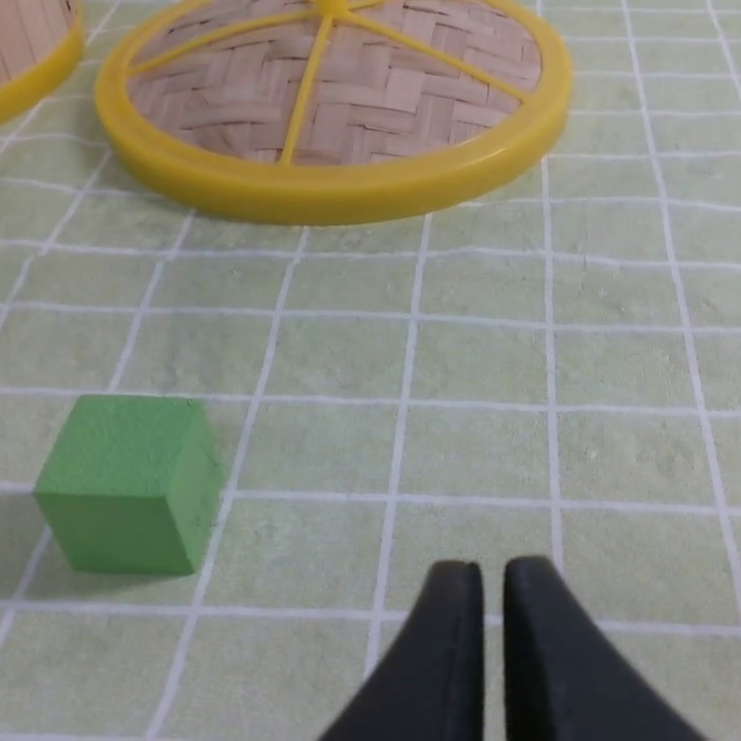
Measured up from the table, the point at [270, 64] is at 1.2in.
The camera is 8.5in above the table.
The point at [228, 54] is 1.1in above the table.
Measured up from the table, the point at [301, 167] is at 0.6in.
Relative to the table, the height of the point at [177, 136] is 0.6in.
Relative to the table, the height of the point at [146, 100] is 0.7in.
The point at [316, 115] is 0.9in above the table.
